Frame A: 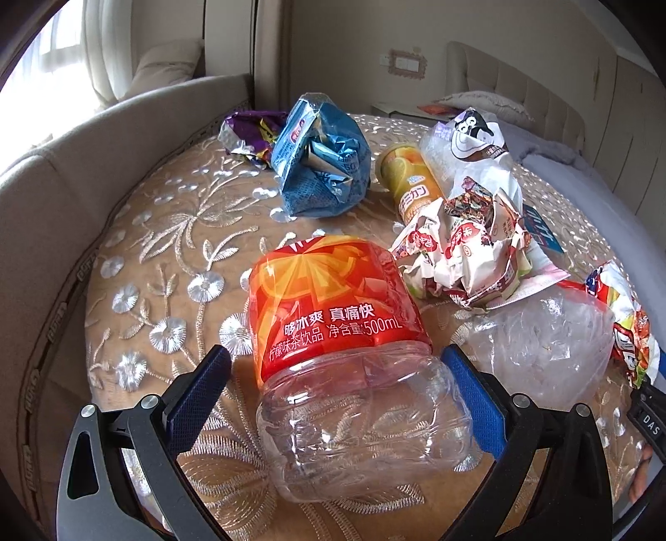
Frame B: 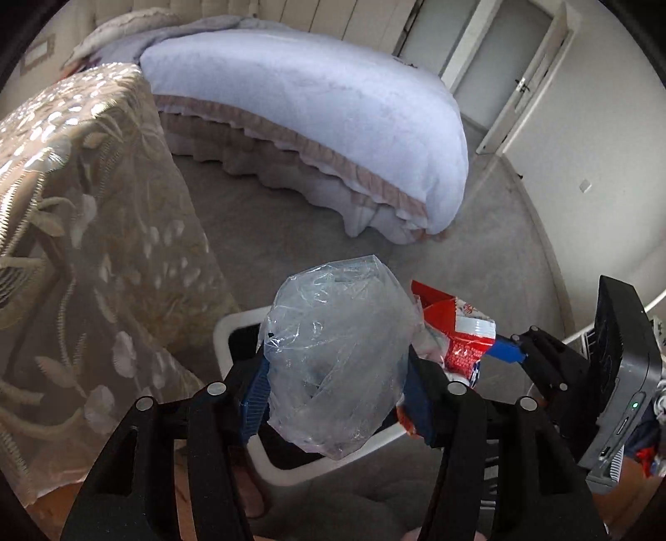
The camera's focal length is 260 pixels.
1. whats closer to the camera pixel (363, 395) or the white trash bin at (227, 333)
Pixel (363, 395)
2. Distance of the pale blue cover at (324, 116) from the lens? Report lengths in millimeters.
553 mm
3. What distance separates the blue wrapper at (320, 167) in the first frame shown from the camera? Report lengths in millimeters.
167 mm
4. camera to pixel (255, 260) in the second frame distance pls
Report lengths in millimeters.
683 mm
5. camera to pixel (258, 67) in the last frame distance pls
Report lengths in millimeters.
496 mm
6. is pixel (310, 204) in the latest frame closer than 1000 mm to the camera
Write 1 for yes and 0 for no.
1
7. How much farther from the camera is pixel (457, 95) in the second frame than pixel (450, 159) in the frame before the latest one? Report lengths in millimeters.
2331 mm
